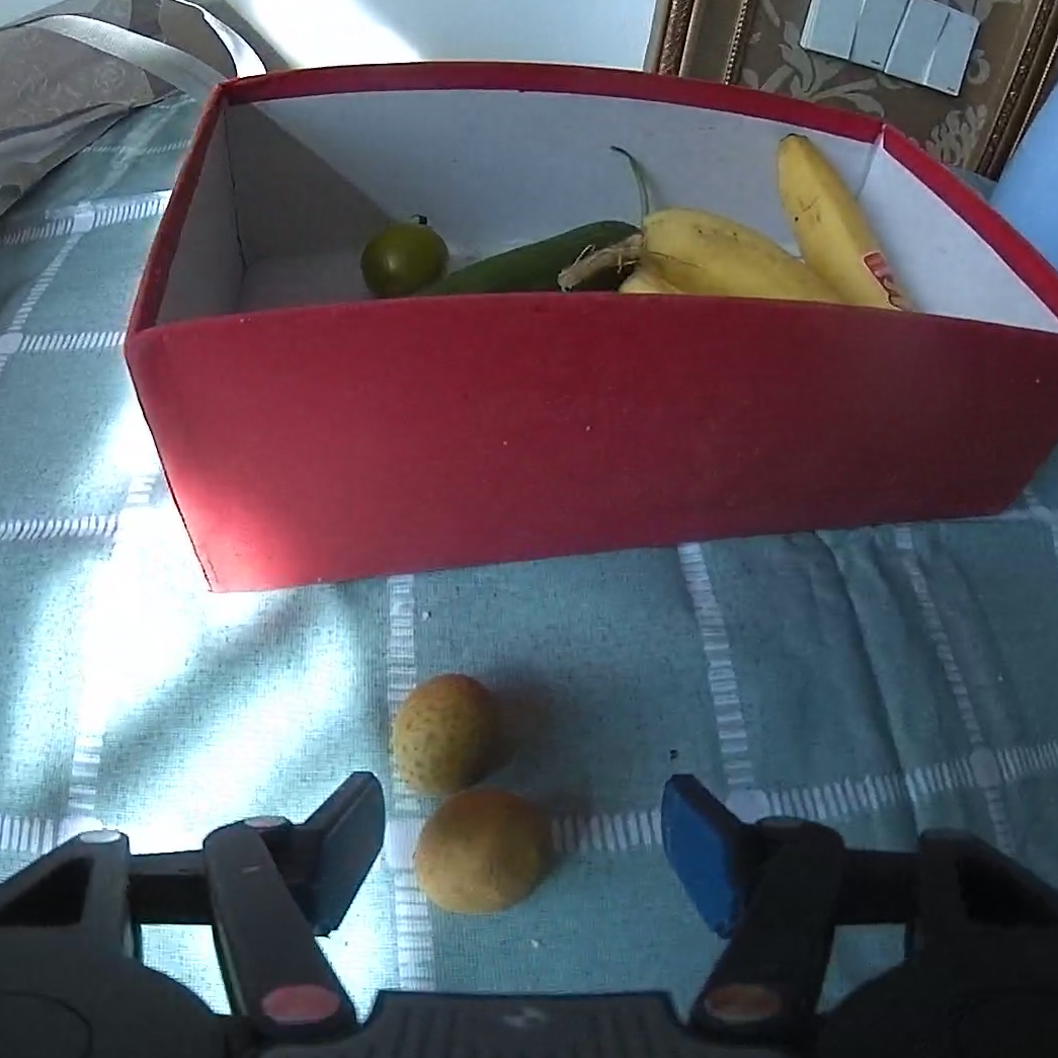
<question>Could you check which is nearer to the camera, the green round fruit seen at (x=404, y=256) or the small yellow fruit seen at (x=483, y=849)?
(A) the green round fruit (B) the small yellow fruit</question>
<answer>B</answer>
<question>Ignore everything else; how wide is the small yellow fruit seen at (x=483, y=849)?
(A) 1.4 centimeters (B) 3.2 centimeters</question>
<answer>B</answer>
<question>Of the two, the box seen at (x=331, y=429) and the cucumber, which one is farther back?
(A) the cucumber (B) the box</question>
<answer>A</answer>
